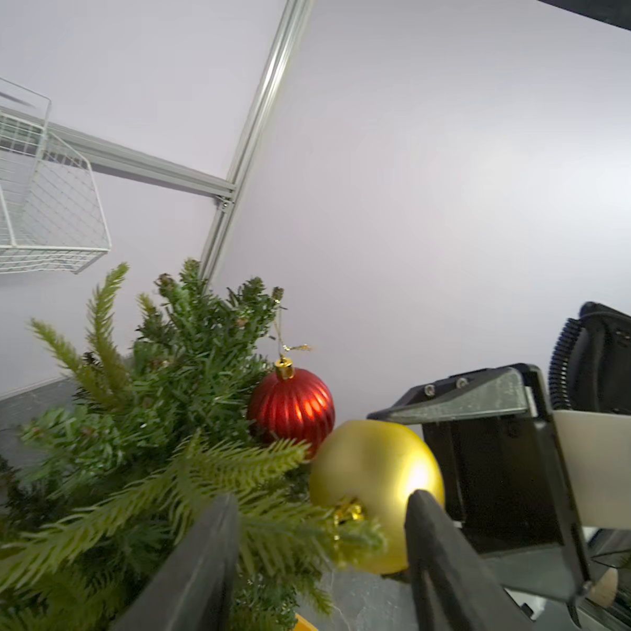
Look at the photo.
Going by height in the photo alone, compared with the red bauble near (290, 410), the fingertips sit lower.
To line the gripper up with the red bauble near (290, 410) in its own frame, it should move 14mm to the left and 54mm down.
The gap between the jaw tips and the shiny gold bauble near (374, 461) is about 35mm.
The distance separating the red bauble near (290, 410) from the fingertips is 113mm.
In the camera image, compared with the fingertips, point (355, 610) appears lower.
